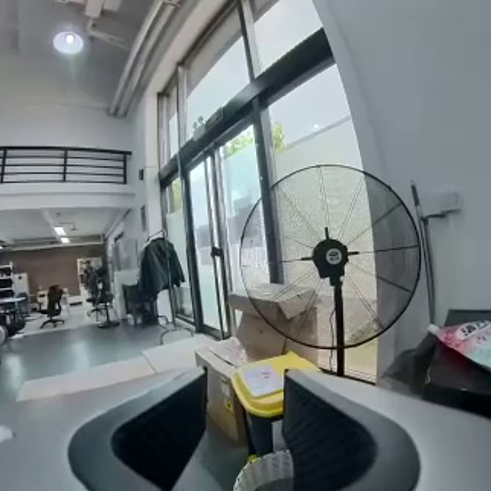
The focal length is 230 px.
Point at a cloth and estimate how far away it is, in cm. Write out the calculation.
Position in the image: (160, 272)
Endpoints: (145, 247), (165, 288)
Apparent span = √((165 - 145)² + (288 - 247)²) = 46 px
Actual span ≈ 64.3 cm
Depth = focal length · actual span / apparent span = 230 · 64.3 / 46 = 321.5 cm
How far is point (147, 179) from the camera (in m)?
3.86
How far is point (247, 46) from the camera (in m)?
1.90
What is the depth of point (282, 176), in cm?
190.2
